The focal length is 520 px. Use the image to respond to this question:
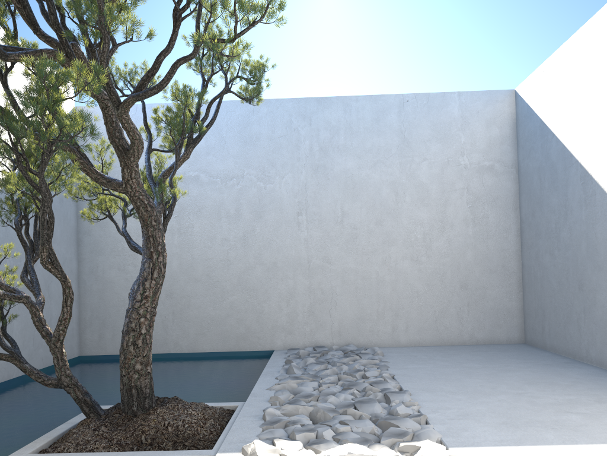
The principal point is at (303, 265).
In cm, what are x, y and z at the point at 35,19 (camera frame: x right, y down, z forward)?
(-125, -115, 245)

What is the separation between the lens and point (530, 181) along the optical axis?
5.36 metres

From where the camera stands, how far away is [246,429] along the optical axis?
2760 mm

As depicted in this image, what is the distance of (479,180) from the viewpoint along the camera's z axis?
5695 millimetres

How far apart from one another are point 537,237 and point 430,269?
3.64ft

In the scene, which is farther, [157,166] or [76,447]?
[157,166]

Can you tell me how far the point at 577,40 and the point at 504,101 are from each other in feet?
4.47

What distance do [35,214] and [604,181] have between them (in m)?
4.02

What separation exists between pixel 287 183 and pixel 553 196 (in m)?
2.65

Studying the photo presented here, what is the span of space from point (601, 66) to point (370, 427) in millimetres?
3325

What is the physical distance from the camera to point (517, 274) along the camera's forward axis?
5.66 meters

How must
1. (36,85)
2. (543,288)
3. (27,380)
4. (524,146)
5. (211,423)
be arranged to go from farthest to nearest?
(524,146) → (543,288) → (27,380) → (211,423) → (36,85)

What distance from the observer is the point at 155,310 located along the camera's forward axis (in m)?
2.79

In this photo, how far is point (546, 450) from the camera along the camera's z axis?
2.30 metres

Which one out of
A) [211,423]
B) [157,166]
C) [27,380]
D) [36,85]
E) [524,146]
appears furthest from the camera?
[524,146]

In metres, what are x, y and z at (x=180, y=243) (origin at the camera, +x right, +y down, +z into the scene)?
(-1.35, -0.25, 5.76)

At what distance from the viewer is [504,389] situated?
137 inches

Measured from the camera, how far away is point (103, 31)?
1.97 metres

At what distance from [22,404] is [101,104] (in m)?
2.30

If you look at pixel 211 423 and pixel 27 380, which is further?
pixel 27 380

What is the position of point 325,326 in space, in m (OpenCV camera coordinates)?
(0.24, 0.65, 5.70)

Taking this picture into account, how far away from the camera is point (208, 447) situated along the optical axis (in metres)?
2.57

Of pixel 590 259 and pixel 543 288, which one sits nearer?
pixel 590 259
